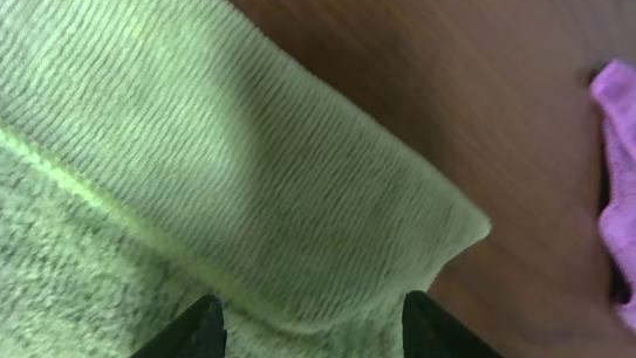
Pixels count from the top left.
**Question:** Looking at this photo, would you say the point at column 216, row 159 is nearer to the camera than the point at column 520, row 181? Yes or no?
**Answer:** yes

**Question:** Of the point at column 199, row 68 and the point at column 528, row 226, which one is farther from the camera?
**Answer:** the point at column 528, row 226

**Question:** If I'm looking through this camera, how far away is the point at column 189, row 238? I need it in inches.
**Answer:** 4.2 inches

